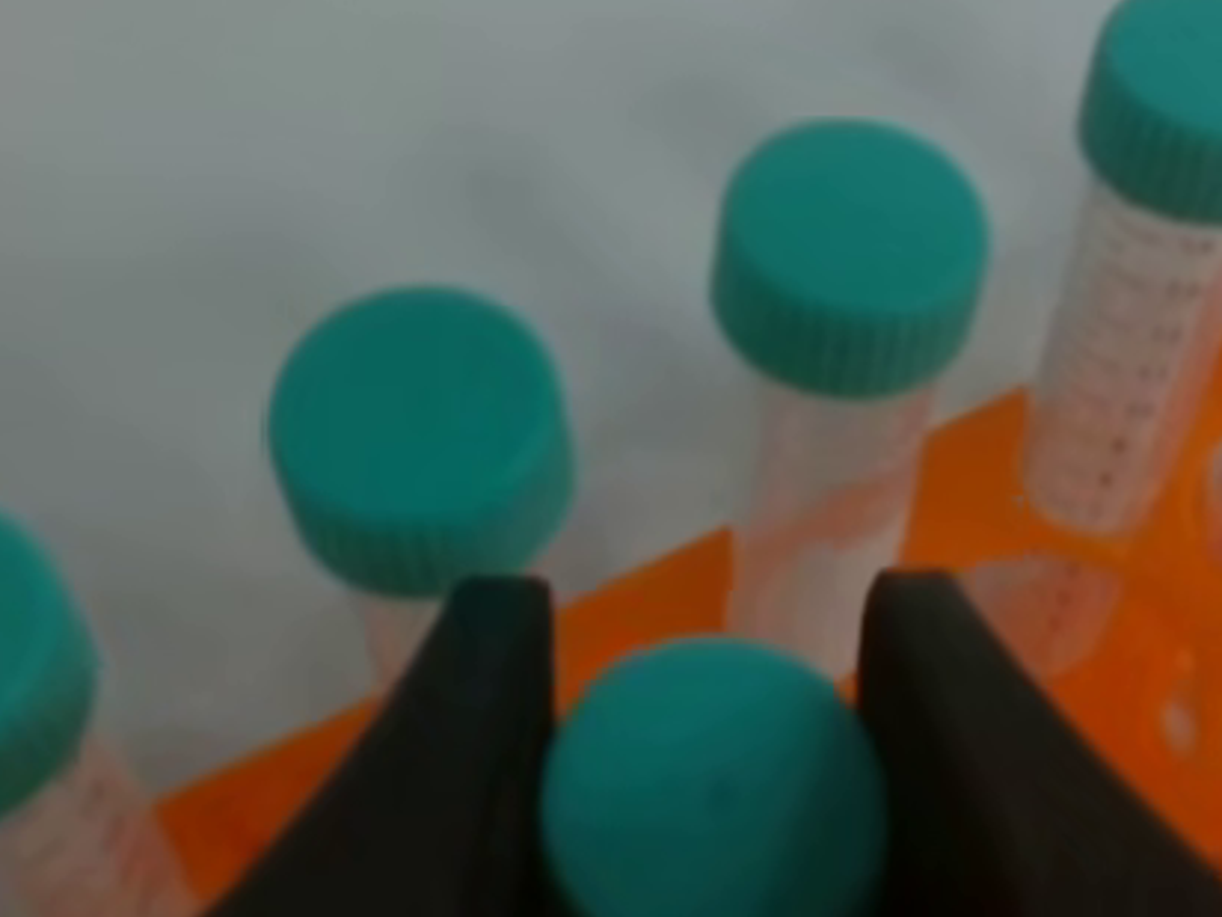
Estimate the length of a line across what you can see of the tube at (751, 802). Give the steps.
True span ≈ 1.9 cm
Endpoints: (541, 802), (882, 802)
Apparent span = 882 - 541 = 341 px
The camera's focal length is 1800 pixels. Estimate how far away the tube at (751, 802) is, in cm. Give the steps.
Distance from the camera = focal length · true span / apparent span = 1800 · 1.9 / 341 = 10.0 cm
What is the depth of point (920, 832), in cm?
9.6
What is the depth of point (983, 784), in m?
0.087
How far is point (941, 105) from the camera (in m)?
0.322
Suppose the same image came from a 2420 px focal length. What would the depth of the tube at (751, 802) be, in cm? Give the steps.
Distance from the camera = focal length · true span / apparent span = 2420 · 1.9 / 341 = 13.5 cm
